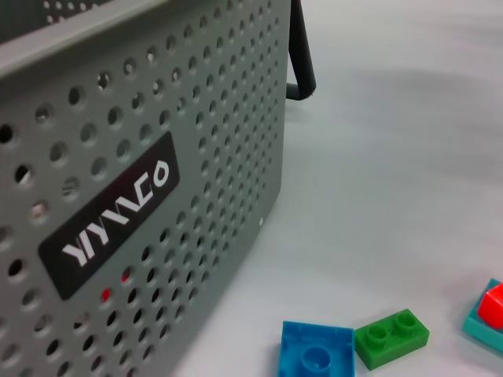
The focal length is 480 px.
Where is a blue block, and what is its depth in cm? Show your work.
Location: (315, 349)
Edges: (280, 349), (354, 349)
Size in the image = 354 − 280 = 74 px
Physical size ≈ 3.1 cm
Distance = focal length × physical size / size in the image = 480 × 3.1 / 74 = 20.1 cm
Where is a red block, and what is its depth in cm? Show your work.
Location: (491, 305)
Edges: (490, 289), (490, 326)
Size in the image = 326 − 289 = 37 px
Physical size ≈ 1.7 cm
Distance = focal length × physical size / size in the image = 480 × 1.7 / 37 = 22.1 cm
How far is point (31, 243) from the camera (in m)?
0.11
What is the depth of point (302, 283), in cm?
25.3
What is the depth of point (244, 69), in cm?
19.8
